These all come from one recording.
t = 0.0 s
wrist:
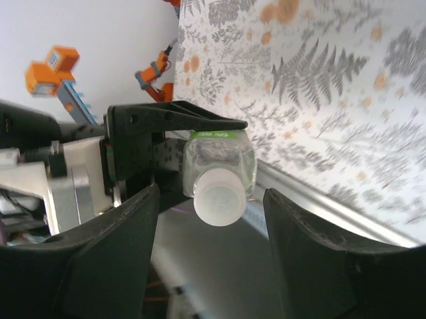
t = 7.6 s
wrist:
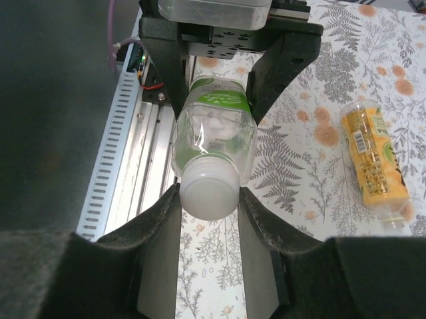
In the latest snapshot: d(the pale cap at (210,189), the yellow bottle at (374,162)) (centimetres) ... 36.7
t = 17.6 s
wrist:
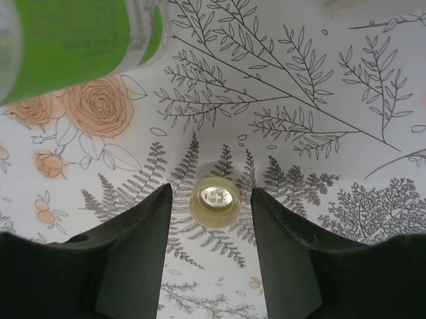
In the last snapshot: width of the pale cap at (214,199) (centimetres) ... 3.0
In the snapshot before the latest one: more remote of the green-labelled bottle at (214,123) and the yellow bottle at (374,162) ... yellow bottle
